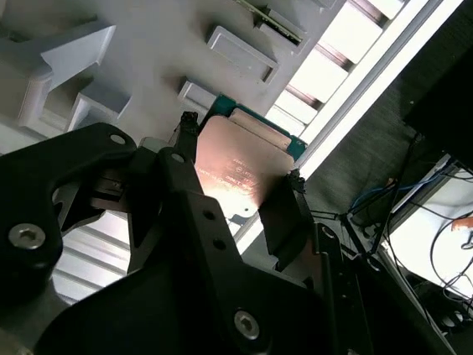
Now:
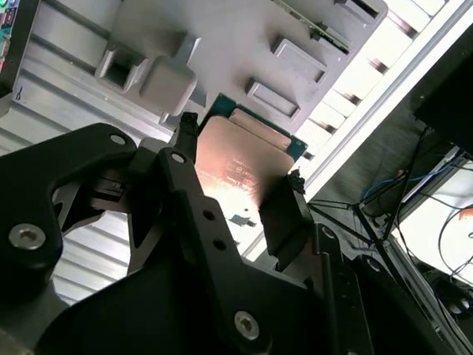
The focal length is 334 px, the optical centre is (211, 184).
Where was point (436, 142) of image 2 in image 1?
[427, 149]
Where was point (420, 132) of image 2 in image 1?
[410, 139]
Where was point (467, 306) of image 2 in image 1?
[461, 319]
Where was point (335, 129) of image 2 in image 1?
hidden
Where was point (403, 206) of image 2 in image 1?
[393, 216]
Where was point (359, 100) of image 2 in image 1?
[321, 104]
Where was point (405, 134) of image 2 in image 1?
[395, 141]
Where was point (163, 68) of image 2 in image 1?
out of view
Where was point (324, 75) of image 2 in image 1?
[273, 73]
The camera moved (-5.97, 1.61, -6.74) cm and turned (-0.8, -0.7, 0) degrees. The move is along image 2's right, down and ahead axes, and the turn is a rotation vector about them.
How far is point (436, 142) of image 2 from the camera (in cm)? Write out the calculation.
Same point in image 1: (427, 149)
Lens distortion: small
Corrected for the turn = (427, 149) rotated by (0.8, 0.7, 0) degrees = (433, 144)
Disparity in x = 433 − 436 = -3 px, too small to triangulate
Depth by eye ≈ 129.0 cm
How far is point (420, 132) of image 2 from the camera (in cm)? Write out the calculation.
Same point in image 1: (410, 139)
Lens distortion: small
Corrected for the turn = (410, 139) rotated by (0.8, 0.7, 0) degrees = (416, 134)
Disparity in x = 416 − 420 = -4 px, too small to triangulate
Depth by eye ≈ 128.2 cm
